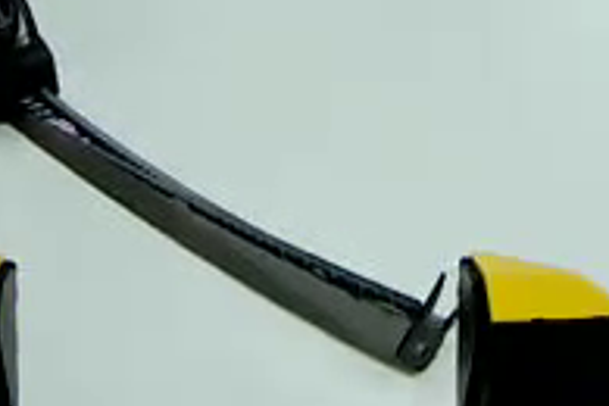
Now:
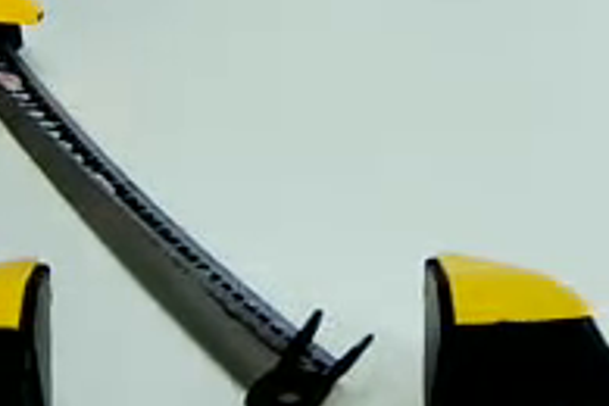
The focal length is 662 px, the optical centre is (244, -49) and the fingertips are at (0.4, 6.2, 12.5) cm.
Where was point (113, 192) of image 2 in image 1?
[196, 210]
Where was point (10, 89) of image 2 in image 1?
[51, 120]
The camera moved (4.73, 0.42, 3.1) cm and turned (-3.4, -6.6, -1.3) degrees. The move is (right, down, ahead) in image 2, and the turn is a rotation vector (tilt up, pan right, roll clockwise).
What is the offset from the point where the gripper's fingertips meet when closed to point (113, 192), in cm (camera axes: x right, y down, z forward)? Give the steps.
Same point in image 1: (196, 210)
Lens distortion: noticeable, but triangulation still works here
Corrected for the turn = (196, 210) rotated by (3.4, 6.6, 1.3) degrees = (267, 165)
Disparity in x = 267 - 113 = 154 px
Pixels from centre = 267 - 244 = 23 px
Depth = (focal length * move right - pixels from centre * move ahead) / disparity = (662 * 4.73 - 23 * 3.1) / 154 = (3131.26 - 71.3) / 154 = 3059.96 / 154 = 19.9 cm
Right of the camera: about -4.2 cm
Down from the camera: about 7.7 cm
From the fingertips = (right, down, depth) - fingertips = (-4.2, 7.7, 19.9) - (0.4, 6.2, 12.5) = (-4.6, 1.5, 7.4) cm
Between the fingers? no
